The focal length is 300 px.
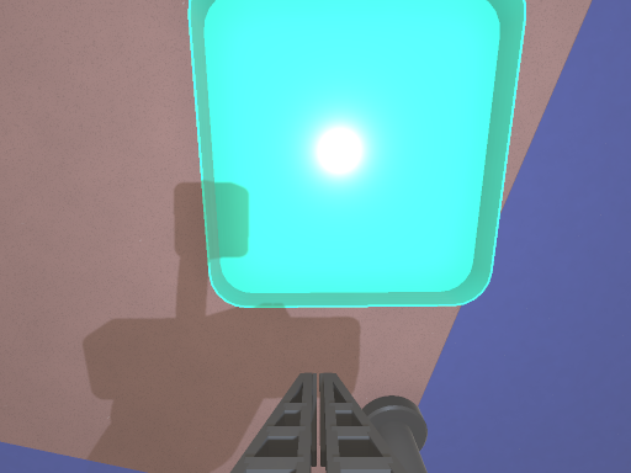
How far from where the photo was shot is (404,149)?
1.067ft

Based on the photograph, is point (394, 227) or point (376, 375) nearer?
point (394, 227)

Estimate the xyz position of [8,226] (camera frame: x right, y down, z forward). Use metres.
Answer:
(-0.343, -0.012, 0.337)

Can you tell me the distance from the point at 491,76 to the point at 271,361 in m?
0.405

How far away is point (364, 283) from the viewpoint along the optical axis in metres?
0.357

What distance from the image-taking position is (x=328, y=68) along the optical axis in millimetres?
306

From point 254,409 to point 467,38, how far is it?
19.40 inches

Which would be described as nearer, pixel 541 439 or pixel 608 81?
pixel 608 81

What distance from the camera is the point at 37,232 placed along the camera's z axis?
13.36 inches

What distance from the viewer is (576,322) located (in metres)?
1.407

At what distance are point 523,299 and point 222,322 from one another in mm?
1475

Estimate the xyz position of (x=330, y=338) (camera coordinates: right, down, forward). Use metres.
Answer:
(0.019, 0.126, 0.375)

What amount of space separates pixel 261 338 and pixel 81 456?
302mm

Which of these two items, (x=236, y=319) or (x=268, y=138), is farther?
(x=236, y=319)

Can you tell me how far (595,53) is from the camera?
3.807 ft

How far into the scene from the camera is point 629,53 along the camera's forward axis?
1163 mm

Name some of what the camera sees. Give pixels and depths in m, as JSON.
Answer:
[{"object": "tray", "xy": [353, 147], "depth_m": 0.323}]

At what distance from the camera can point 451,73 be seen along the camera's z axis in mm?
310
